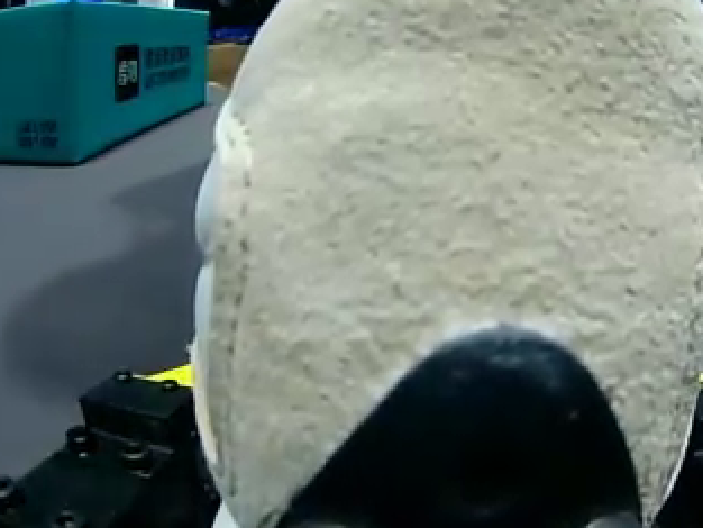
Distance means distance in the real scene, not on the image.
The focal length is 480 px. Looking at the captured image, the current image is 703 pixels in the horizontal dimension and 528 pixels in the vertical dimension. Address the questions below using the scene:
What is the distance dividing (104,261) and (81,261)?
1.3cm

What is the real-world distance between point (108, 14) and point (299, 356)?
44.8 centimetres

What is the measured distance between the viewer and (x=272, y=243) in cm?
5.4

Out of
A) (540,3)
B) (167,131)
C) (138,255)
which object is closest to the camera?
(540,3)

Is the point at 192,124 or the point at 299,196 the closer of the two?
the point at 299,196

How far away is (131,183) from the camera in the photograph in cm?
33.3

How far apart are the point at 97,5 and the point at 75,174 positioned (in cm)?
15.0

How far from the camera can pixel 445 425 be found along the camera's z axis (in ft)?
0.154

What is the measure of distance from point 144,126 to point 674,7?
1.767 ft

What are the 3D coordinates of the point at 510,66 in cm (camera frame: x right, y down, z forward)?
(1.7, -2.2, 4.7)

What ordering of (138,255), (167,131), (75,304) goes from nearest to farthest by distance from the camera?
1. (75,304)
2. (138,255)
3. (167,131)

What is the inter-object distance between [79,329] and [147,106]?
39.5cm

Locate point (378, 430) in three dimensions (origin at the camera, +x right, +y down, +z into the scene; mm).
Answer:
(2, 18, 49)

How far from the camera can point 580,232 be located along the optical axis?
0.047 metres

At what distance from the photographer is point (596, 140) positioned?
4.6 centimetres

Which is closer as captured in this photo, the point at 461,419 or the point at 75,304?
the point at 461,419

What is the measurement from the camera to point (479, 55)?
0.048 m

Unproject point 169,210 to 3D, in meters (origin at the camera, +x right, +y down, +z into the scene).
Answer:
(-0.116, -0.030, 0.286)

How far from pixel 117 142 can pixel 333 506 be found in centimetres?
47.5

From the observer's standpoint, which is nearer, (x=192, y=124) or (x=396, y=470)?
(x=396, y=470)

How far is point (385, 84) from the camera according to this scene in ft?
0.166

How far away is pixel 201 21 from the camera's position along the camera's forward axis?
0.592 m

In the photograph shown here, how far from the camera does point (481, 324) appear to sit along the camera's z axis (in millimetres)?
49
